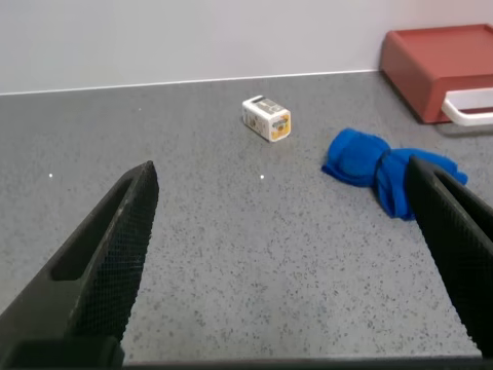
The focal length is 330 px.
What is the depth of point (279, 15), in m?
0.625
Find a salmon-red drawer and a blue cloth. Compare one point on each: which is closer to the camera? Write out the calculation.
Salmon-red drawer: at (440, 61), depth ≈ 52.9 cm
Blue cloth: at (365, 163), depth ≈ 40.5 cm
Comparison: 40.5 < 52.9
Answer: blue cloth
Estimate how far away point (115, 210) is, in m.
0.092
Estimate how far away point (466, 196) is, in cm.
9.4
